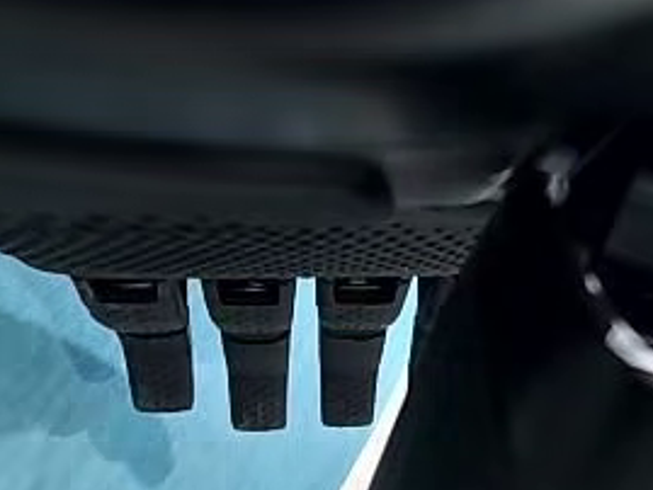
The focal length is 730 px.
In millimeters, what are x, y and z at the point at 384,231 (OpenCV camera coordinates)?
(7, -1, 84)

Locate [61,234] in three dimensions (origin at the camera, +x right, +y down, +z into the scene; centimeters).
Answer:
(-2.9, -0.1, 8.3)

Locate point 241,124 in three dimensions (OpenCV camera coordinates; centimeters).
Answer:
(-0.6, -0.9, 5.6)

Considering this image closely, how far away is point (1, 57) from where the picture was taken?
0.051 metres

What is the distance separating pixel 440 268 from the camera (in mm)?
103

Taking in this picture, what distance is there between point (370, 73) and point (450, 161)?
0.042 feet

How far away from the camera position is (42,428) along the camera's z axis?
0.643 feet

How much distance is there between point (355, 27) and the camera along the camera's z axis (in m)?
0.049

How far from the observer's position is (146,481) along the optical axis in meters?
0.228

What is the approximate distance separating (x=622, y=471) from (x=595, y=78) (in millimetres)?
28

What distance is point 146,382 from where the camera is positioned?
14.8cm

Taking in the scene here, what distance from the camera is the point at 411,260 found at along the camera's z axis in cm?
9.5

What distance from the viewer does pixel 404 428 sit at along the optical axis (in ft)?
0.236

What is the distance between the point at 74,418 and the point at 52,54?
171 mm

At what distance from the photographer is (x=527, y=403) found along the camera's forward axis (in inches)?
2.25

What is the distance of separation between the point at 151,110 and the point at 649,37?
34 millimetres

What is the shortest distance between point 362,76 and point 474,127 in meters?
0.010
